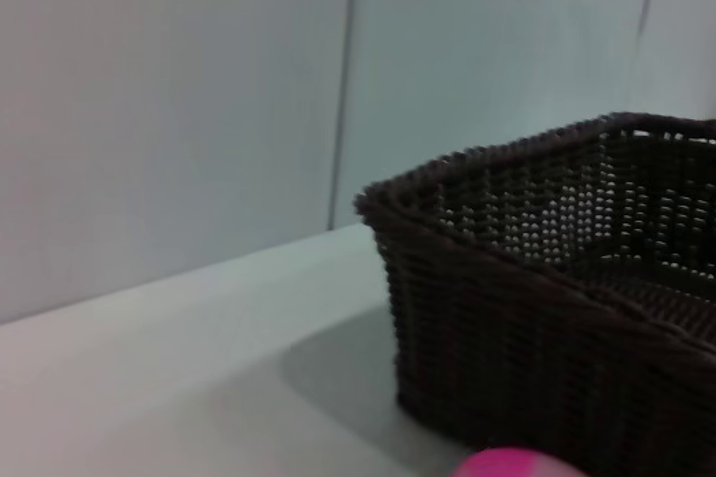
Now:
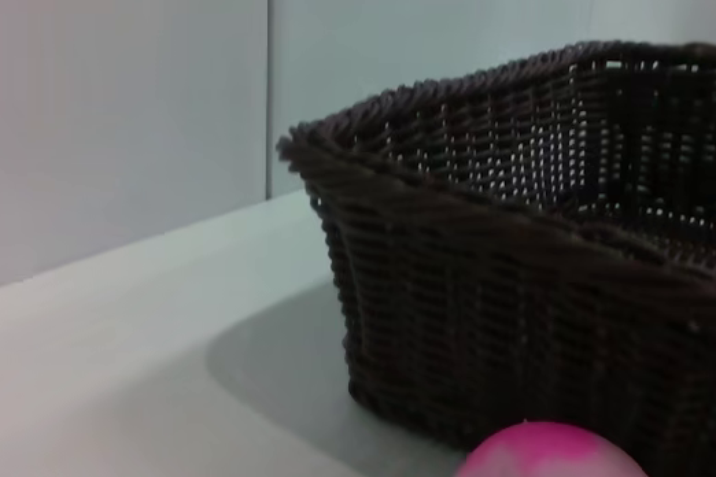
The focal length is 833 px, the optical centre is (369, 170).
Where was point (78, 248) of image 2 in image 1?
[176, 264]
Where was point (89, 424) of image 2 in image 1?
[191, 410]
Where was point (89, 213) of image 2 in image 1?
[187, 235]
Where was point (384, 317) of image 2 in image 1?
[429, 343]
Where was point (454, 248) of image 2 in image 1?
[488, 295]
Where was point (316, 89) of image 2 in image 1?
[379, 138]
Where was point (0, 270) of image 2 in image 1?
[115, 279]
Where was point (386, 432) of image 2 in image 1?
[424, 436]
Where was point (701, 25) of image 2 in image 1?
out of view
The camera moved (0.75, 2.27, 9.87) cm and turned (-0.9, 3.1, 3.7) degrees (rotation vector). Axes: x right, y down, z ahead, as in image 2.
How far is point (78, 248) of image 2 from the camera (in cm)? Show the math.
Same point in image 1: (176, 264)
Lens distortion: small
Corrected for the turn = (176, 264) rotated by (0.9, -3.1, -3.7) degrees = (134, 266)
Parallax in x = 134 - 78 = 56 px
Pixels from centre = 134 - 369 = -235 px
Depth = (focal length * move right - pixels from centre * move ahead) / parallax = (833 * 0.75 - (-235) * 9.87) / 56 = (624.75 - (-2319.45)) / 56 = 2944.2 / 56 = 52.6 cm
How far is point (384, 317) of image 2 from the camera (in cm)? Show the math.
Same point in image 1: (429, 343)
Lens distortion: small
Corrected for the turn = (429, 343) rotated by (0.9, -3.1, -3.7) degrees = (394, 326)
Parallax in x = 394 - 384 = 10 px
Pixels from centre = 394 - 369 = 25 px
Depth = (focal length * move right - pixels from centre * move ahead) / parallax = (833 * 0.75 - 25 * 9.87) / 10 = (624.75 - 246.75) / 10 = 378 / 10 = 37.8 cm
